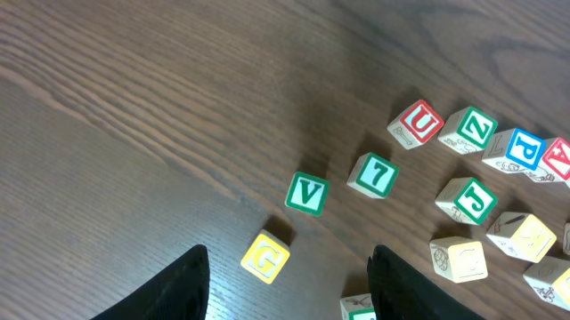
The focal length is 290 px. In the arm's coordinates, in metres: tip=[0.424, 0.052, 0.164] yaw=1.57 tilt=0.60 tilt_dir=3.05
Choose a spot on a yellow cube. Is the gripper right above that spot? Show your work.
Yellow cube: at (265, 257)
Spot straight below the gripper: (273, 223)
Offset right in the image: about -0.007 m
Offset up in the image: about -0.024 m
Image right, in the arm's axes = (cos(yaw), sin(yaw)) = (cos(1.57), sin(1.57)) = (0.001, 1.000)
Image up, in the arm's axes = (-sin(yaw), cos(yaw)) = (-1.000, 0.001)
Move = offset right * image right + offset up * image up = -0.007 * (0.001, 1.000) + (-0.024) * (-1.000, 0.001) = (0.024, -0.007) m
Target = tip + move = (0.424, 0.052) + (0.024, -0.007) = (0.448, 0.045) m
Length of the move = sqrt(0.024^2 + (-0.007)^2) = 0.025 m
Lined up (within 0.02 m)? 0.025 >= 0.02, so no
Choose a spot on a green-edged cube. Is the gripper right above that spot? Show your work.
Green-edged cube: at (307, 194)
Spot straight below the gripper: (273, 223)
Offset right in the image: about 0.027 m
Offset up in the image: about 0.027 m
Image right, in the arm's axes = (cos(yaw), sin(yaw)) = (cos(1.57), sin(1.57)) = (0.001, 1.000)
Image up, in the arm's axes = (-sin(yaw), cos(yaw)) = (-1.000, 0.001)
Move = offset right * image right + offset up * image up = 0.027 * (0.001, 1.000) + 0.027 * (-1.000, 0.001) = (-0.027, 0.027) m
Target = tip + move = (0.424, 0.052) + (-0.027, 0.027) = (0.397, 0.079) m
Length of the move = sqrt((-0.027)^2 + 0.027^2) = 0.038 m
Lined up (within 0.02 m)? 0.038 >= 0.02, so no
